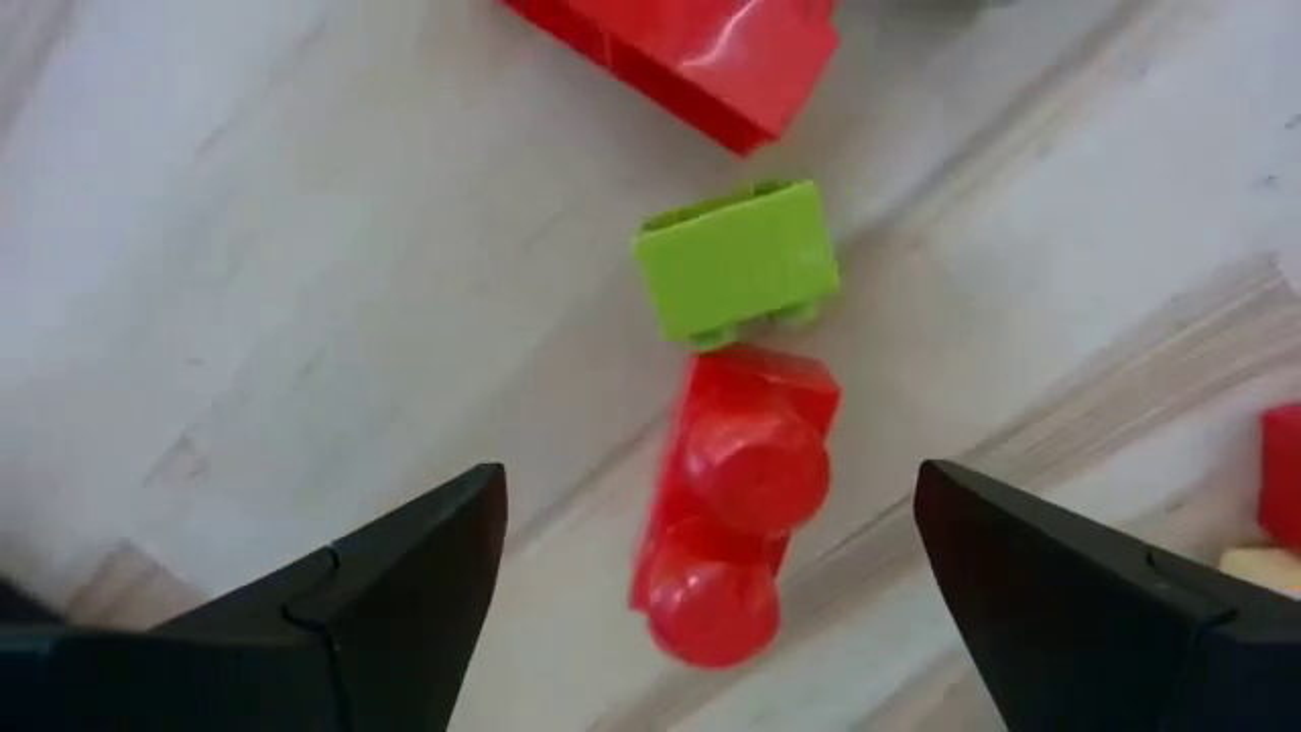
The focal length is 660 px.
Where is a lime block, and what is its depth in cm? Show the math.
Position in the image: (736, 261)
Edge pixels: (649, 294), (829, 234)
Size in pixels = √((829 - 649)² + (294 - 234)²) = 190 px
Physical size ≈ 3.1 cm
Depth = focal length · physical size / size in pixels = 660 · 3.1 / 190 = 10.8 cm
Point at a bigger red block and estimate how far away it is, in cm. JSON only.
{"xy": [682, 64], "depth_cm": 10.0}
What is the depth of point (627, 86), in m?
0.131
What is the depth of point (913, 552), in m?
0.164
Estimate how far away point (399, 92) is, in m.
0.133
